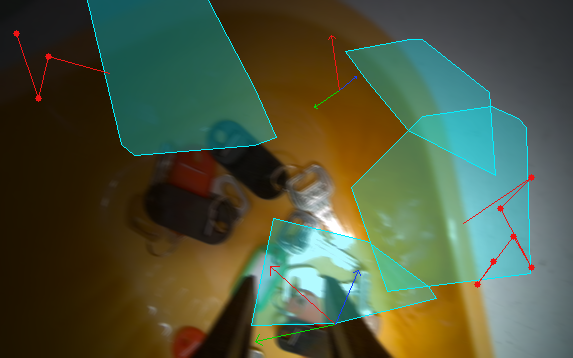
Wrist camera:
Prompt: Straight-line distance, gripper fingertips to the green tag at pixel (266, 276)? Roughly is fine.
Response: 3 cm

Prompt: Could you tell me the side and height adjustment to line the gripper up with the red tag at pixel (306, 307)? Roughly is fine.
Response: 1 cm to the right; 4 cm down

